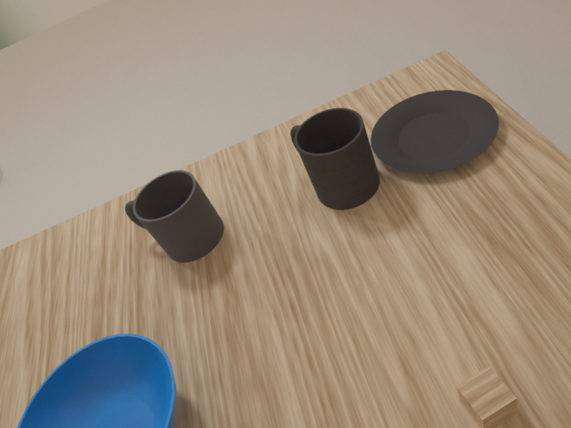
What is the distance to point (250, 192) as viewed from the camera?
2.244 ft

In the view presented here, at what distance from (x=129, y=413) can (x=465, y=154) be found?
45.9 cm

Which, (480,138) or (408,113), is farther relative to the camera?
(408,113)

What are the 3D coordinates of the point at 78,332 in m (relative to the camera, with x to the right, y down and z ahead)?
(-0.250, 0.143, 0.620)

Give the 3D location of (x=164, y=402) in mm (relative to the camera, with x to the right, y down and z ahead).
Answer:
(-118, 185, 501)

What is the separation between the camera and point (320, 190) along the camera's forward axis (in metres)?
0.60

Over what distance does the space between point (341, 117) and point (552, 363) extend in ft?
1.10

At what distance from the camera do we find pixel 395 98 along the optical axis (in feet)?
2.34

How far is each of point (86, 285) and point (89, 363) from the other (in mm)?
163

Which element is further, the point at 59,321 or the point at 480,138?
the point at 59,321

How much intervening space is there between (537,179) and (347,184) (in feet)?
0.67

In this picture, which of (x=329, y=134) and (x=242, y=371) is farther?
(x=329, y=134)

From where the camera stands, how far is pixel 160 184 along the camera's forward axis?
0.64 metres

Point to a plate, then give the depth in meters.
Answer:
(434,131), 0.635 meters

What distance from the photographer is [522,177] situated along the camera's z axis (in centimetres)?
54.7

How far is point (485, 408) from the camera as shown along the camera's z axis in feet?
1.25

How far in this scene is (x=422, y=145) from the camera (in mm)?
626

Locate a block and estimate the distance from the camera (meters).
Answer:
(487, 399), 0.383 meters

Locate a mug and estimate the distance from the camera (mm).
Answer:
(184,224), 592 mm

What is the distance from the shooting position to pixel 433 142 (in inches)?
24.54
